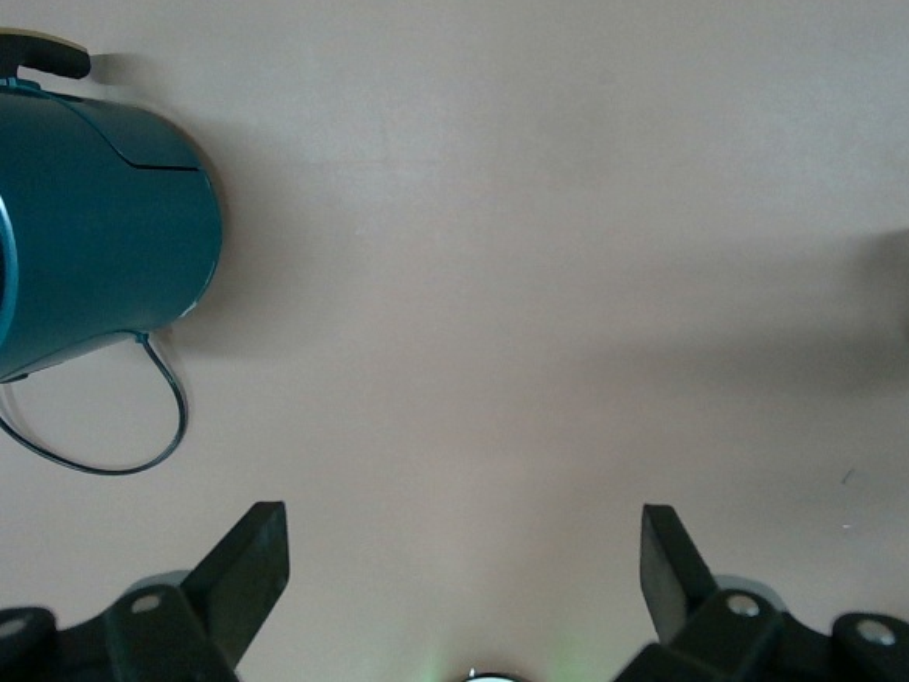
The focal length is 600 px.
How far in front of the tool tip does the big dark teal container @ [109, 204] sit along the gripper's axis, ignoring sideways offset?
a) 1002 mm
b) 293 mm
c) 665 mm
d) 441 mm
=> b)
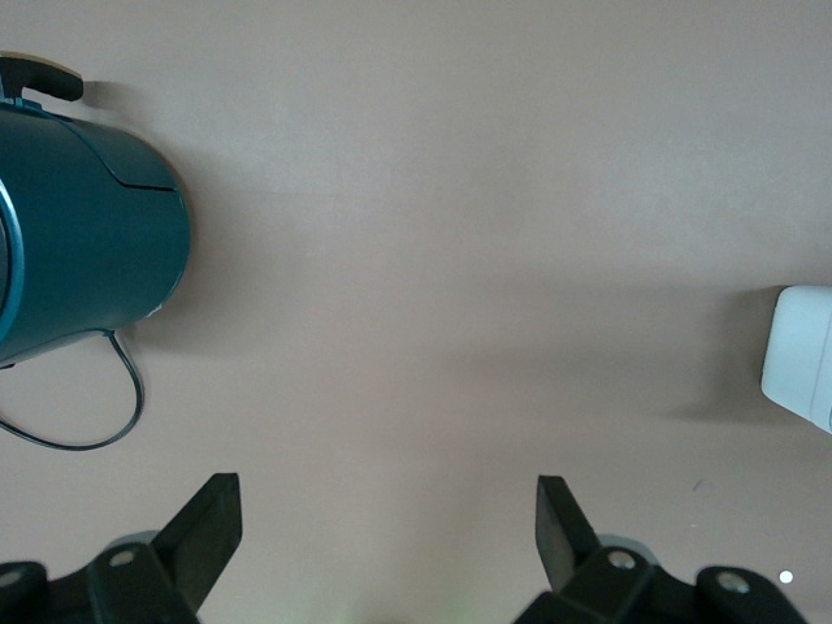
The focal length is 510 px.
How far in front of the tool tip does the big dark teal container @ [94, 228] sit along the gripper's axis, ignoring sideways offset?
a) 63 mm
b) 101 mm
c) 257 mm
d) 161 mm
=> c)
